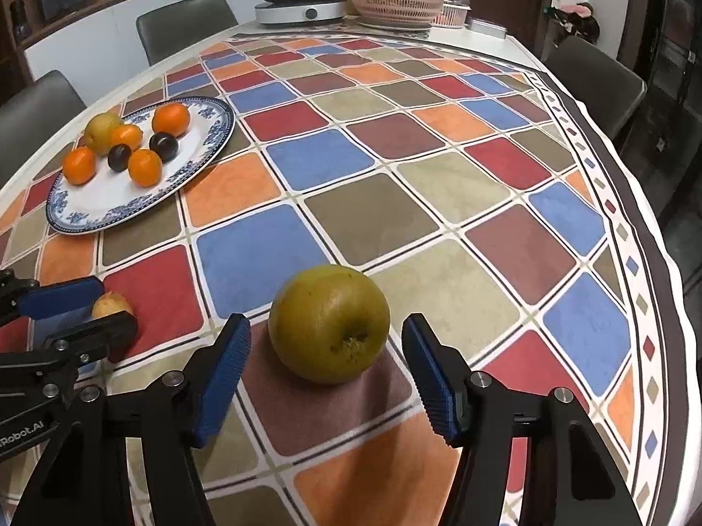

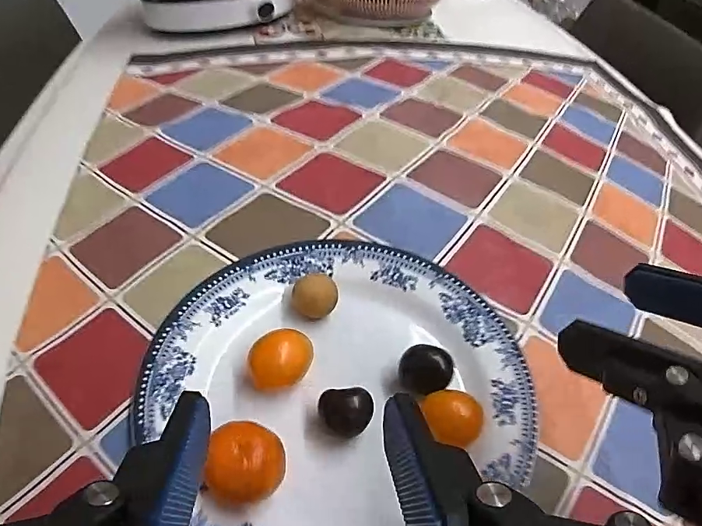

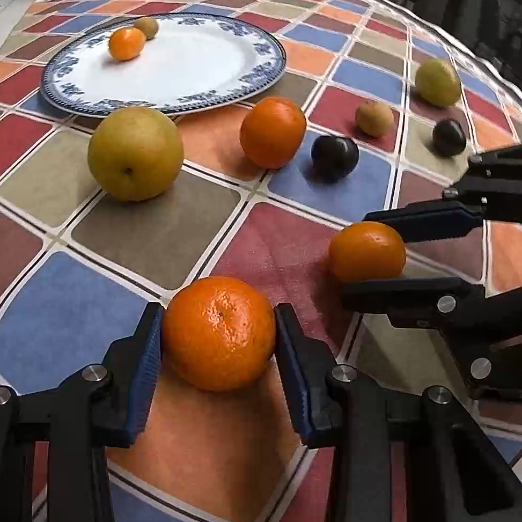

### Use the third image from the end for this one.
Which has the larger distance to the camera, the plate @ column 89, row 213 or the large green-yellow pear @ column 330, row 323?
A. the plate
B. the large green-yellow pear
A.

